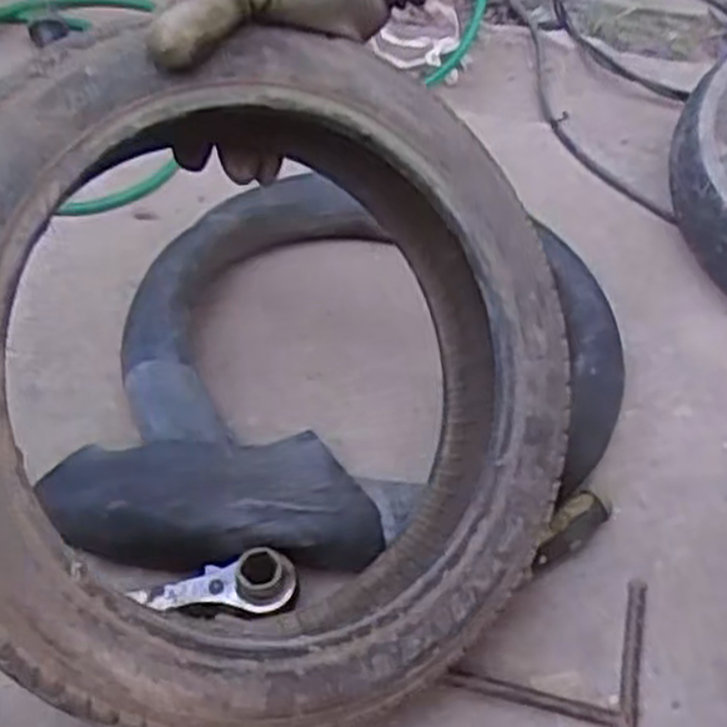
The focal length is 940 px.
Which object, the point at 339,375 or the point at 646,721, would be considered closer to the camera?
the point at 646,721

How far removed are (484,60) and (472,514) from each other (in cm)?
59.9

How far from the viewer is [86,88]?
415mm

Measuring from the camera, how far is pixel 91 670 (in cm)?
38.6

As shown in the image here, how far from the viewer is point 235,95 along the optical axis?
44.6 centimetres

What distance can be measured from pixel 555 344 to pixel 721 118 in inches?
13.88

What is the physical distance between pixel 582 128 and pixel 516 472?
0.484 metres

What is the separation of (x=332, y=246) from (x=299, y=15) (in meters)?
0.299

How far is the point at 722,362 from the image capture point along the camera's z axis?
68.3 centimetres

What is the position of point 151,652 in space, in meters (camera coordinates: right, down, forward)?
(-0.092, 0.125, 0.399)

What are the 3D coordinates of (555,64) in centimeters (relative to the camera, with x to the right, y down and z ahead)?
(18.5, -29.0, 94.4)

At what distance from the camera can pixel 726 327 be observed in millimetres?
709

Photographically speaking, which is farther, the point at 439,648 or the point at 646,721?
the point at 646,721

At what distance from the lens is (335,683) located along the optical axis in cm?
43.1

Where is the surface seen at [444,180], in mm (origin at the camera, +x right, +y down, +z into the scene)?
(41, -94, 492)

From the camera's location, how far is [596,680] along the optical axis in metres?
0.538

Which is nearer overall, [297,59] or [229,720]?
[229,720]

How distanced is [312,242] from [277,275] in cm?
4.1

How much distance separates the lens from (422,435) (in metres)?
0.641

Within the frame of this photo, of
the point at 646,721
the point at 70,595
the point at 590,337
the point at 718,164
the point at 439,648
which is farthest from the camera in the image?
the point at 718,164

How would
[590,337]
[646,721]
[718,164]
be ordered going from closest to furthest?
1. [646,721]
2. [590,337]
3. [718,164]

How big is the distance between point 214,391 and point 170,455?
6.7cm

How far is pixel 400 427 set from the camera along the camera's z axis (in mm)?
644
